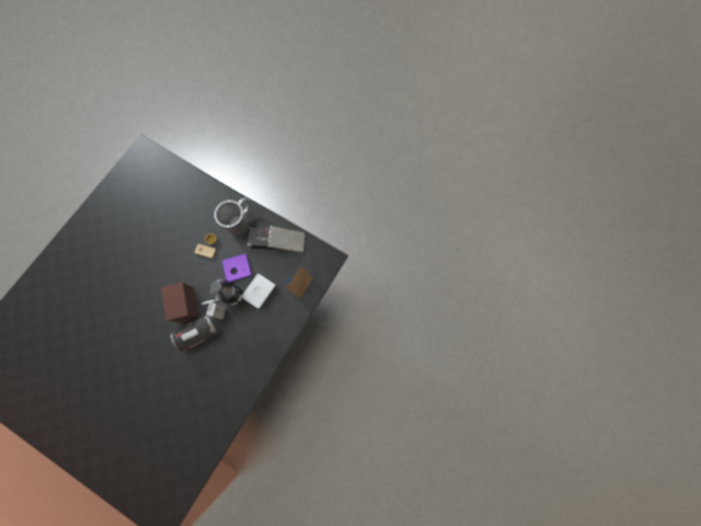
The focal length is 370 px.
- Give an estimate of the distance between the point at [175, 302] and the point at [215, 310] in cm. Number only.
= 12
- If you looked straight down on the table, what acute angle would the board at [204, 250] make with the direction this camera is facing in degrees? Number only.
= 75
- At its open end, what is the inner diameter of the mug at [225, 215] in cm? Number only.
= 8
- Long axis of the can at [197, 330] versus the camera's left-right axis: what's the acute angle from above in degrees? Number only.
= 27
